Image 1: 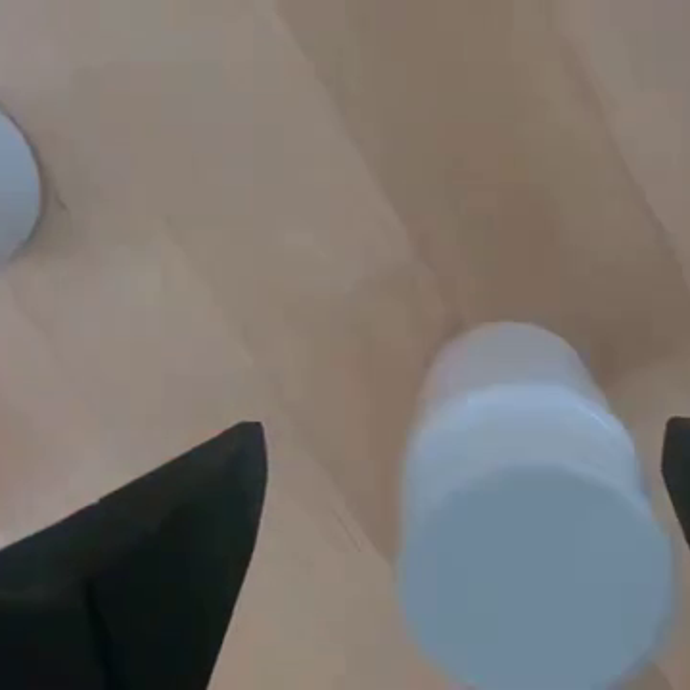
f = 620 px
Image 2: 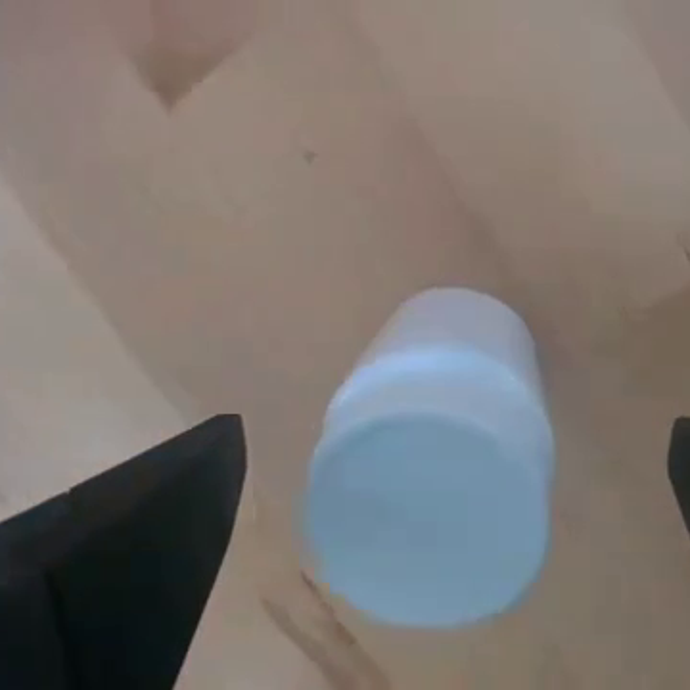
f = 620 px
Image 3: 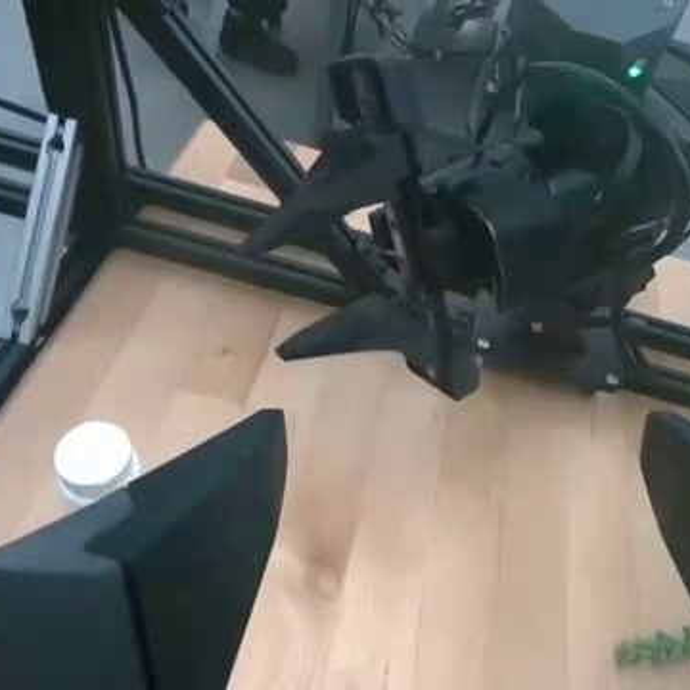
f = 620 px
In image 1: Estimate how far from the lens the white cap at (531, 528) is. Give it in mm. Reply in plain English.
Approximately 75 mm.
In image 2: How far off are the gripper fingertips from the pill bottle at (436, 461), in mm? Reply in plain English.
Close to 25 mm.
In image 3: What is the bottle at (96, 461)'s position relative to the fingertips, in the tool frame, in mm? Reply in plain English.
It needs 167 mm to the left, 109 mm down and 176 mm forward.
